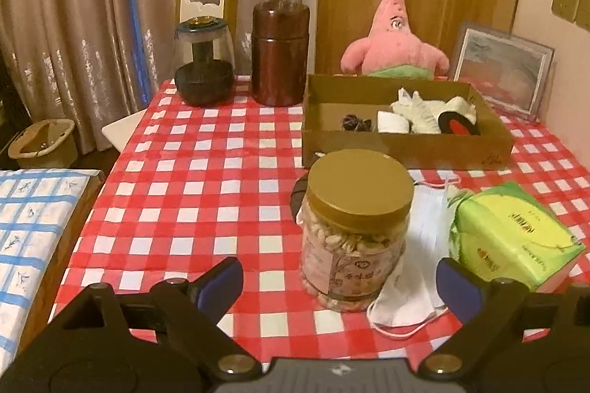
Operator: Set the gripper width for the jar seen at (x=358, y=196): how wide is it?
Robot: From the image, the width of the jar seen at (x=358, y=196) is estimated at 9.1 centimeters.
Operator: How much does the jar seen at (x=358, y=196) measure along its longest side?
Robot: Along its longest axis, the jar seen at (x=358, y=196) measures 16.2 centimeters.
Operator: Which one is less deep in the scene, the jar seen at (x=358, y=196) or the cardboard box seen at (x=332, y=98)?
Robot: The jar seen at (x=358, y=196) and the cardboard box seen at (x=332, y=98) differ in depth, and the closer of them is the jar.
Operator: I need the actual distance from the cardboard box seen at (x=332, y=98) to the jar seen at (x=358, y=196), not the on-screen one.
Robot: The distance from the cardboard box seen at (x=332, y=98) to the jar seen at (x=358, y=196) is 42.9 centimeters.
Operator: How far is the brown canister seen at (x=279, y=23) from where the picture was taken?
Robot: The camera depth at the brown canister seen at (x=279, y=23) is 58.3 centimeters.
